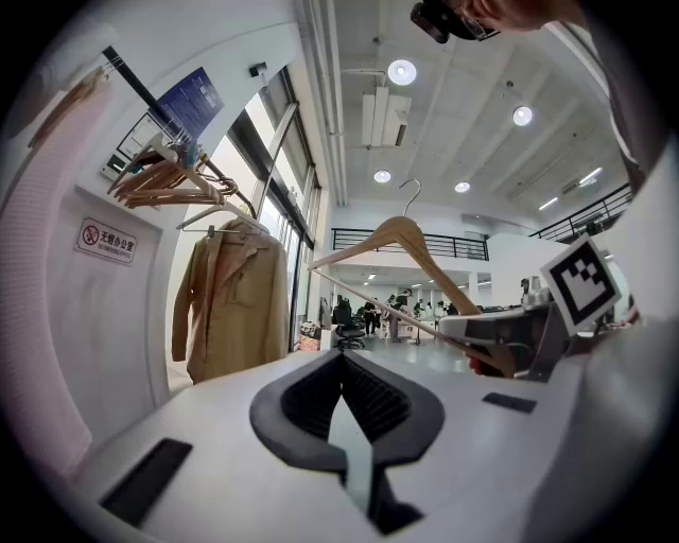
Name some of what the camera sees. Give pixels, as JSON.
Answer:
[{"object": "rail", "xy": [134, 81]}, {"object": "held hanger", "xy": [410, 239]}]

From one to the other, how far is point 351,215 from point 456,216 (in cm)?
386.3

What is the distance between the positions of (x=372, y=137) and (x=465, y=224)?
431.0cm

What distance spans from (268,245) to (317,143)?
153.07 inches

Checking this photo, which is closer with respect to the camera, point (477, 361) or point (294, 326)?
point (477, 361)

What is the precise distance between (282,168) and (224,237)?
2469 mm

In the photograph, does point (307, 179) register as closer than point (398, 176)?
Yes

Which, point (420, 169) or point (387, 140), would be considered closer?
point (387, 140)

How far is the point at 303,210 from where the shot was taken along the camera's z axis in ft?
11.455

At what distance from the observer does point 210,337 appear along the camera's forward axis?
48.3 centimetres

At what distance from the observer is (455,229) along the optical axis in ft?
15.724

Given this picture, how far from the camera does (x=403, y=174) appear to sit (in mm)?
4472

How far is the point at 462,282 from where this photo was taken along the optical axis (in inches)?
183.00

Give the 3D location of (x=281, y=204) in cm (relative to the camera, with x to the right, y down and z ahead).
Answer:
(-89.2, -103.1, 230.5)

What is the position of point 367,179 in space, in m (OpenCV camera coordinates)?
(0.964, -3.108, 5.014)

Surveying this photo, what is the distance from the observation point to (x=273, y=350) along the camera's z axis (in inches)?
21.02

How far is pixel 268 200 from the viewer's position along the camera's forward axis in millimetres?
2004

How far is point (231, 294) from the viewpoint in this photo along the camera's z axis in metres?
0.555
